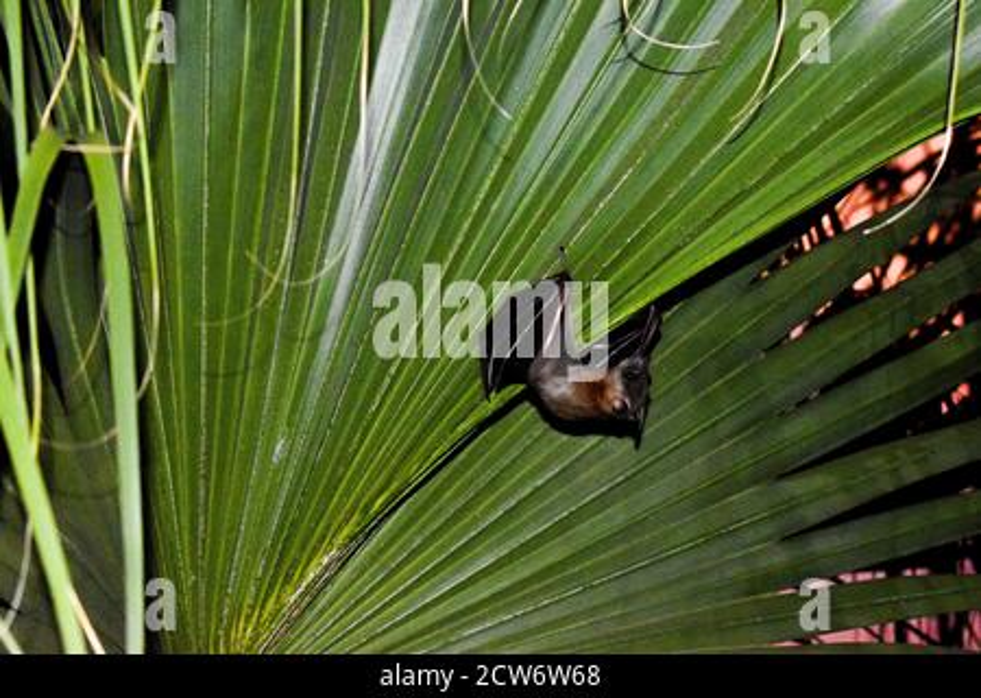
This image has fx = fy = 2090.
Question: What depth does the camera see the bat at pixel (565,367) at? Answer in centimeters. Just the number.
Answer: 114.7

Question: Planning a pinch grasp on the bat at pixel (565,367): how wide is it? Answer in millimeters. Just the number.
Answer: 95

